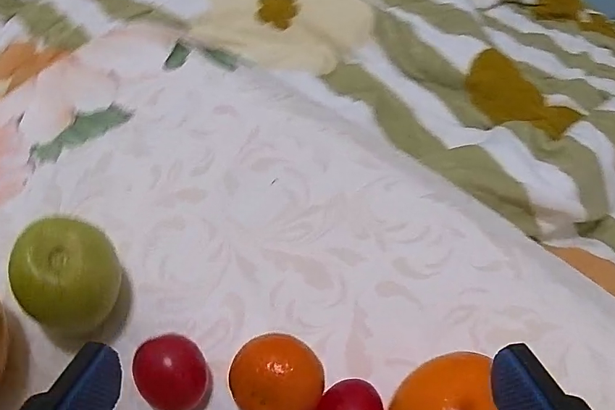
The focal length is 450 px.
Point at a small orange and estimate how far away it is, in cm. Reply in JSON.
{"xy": [275, 374], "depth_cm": 15.6}
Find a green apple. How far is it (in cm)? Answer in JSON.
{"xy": [62, 263], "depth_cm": 16.2}
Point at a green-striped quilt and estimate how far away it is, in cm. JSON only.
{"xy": [437, 37], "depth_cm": 60.4}
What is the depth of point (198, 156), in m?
0.252
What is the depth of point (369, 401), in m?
0.159
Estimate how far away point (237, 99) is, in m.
0.281
